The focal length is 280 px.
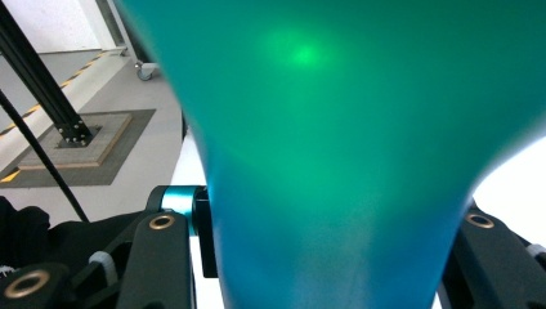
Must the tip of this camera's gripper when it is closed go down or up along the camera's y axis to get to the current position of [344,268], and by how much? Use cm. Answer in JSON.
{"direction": "down", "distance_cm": 1.8}

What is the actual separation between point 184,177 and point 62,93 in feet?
5.16

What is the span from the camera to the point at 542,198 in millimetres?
228

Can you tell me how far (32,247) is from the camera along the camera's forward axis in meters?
0.30

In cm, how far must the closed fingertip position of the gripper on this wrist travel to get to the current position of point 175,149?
144.6

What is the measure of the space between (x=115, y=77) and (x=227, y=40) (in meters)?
2.61

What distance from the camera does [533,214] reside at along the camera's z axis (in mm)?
218

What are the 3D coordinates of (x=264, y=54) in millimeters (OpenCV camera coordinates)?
(-1, -15, 43)

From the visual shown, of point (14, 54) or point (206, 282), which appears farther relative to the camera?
point (14, 54)

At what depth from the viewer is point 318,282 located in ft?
0.20

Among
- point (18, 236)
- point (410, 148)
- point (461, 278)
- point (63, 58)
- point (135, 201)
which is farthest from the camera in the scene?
point (63, 58)

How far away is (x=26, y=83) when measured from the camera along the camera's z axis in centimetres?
132.8

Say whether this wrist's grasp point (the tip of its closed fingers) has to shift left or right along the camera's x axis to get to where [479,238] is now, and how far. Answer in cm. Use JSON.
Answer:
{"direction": "right", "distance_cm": 4.1}

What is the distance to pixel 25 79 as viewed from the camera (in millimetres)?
1318

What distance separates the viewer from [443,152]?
47mm

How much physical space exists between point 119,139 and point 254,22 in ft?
5.78

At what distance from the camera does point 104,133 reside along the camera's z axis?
5.271 feet

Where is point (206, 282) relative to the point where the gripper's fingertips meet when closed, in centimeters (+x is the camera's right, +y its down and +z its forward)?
(-5.6, 8.6, 8.8)

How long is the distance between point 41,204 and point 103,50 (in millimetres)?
1756

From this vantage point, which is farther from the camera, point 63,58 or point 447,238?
point 63,58

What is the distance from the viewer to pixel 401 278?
61mm

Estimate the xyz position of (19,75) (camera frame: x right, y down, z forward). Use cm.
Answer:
(-118.6, -37.0, 130.6)

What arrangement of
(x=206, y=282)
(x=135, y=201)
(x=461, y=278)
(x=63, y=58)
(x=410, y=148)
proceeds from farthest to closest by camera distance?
(x=63, y=58) > (x=135, y=201) > (x=206, y=282) > (x=461, y=278) > (x=410, y=148)

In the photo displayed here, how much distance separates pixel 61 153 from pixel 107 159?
0.928 feet

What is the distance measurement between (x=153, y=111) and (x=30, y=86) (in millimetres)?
605

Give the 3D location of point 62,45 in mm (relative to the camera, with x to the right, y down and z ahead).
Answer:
(-1991, -1027, 2629)

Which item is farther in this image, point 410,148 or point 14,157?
point 14,157
